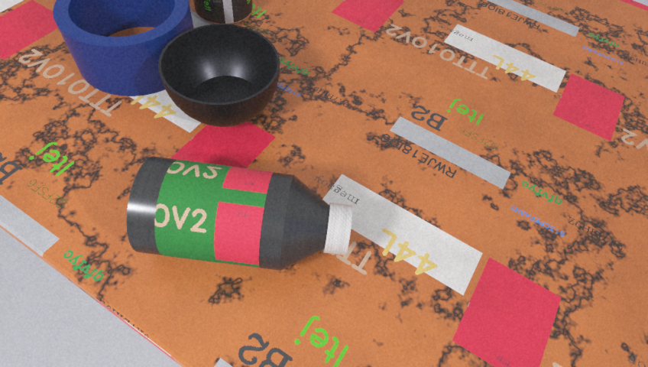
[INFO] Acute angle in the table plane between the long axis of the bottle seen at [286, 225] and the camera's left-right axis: 6°
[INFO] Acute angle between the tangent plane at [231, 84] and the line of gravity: 90°
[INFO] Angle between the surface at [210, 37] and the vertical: 7°
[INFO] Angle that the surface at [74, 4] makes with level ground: 90°
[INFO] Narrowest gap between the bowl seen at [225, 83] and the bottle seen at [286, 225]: 4 centimeters
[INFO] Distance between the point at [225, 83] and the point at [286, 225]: 17 centimeters
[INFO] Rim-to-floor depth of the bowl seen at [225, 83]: 4 centimeters
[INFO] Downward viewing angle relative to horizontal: 56°
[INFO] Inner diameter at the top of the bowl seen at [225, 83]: 8 centimeters
